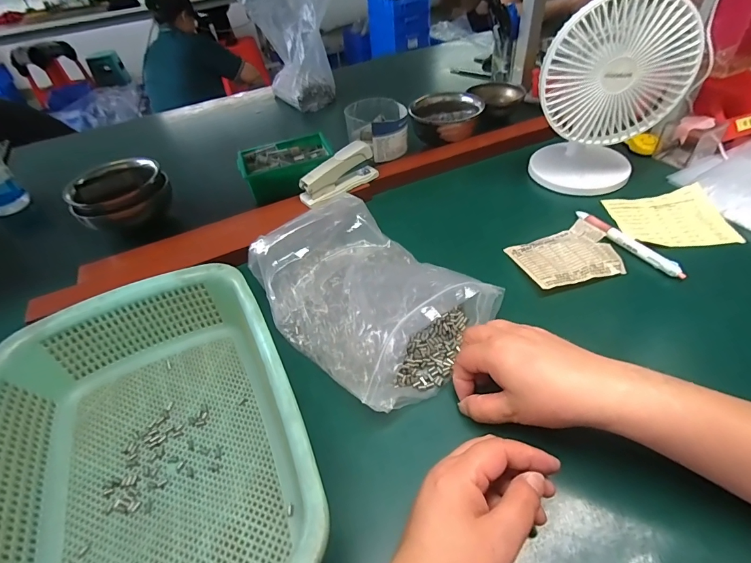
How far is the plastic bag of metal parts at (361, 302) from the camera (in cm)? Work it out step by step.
Opposite edges: (256, 239), (449, 380)
True span ≈ 24.7 cm
Span in pixels = √((449 − 256)² + (380 − 239)²) = 239 px
Focal length ≈ 390 px
Depth = focal length × true span ÷ span in pixels = 390 × 24.7 ÷ 239 = 40.3 cm
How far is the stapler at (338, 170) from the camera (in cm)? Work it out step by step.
Opposite edges: (299, 186), (373, 155)
True span ≈ 11.3 cm
Span in pixels = √((373 − 299)² + (186 − 155)²) = 80 px
Depth = focal length × true span ÷ span in pixels = 390 × 11.3 ÷ 80 = 55.1 cm
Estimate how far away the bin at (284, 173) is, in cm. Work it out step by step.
Opposite edges: (243, 178), (333, 151)
True span ≈ 15.6 cm
Span in pixels = √((333 − 243)² + (178 − 151)²) = 94 px
Depth = focal length × true span ÷ span in pixels = 390 × 15.6 ÷ 94 = 64.7 cm
